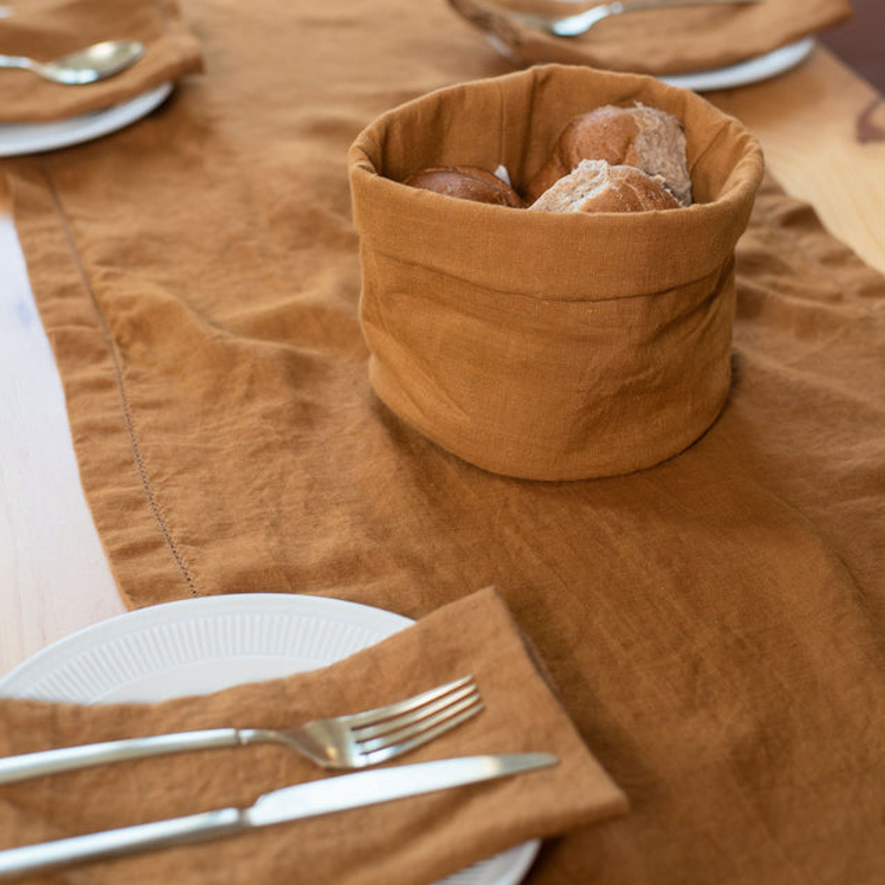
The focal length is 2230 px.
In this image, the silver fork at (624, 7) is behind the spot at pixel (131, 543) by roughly 40 cm.
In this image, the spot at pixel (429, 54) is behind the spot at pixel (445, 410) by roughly 37 cm.
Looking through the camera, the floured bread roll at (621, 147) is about 107 cm away.
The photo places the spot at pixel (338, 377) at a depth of 110 cm.
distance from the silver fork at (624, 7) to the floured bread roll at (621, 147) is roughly 35 cm
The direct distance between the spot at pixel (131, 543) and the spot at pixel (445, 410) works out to 16 cm.
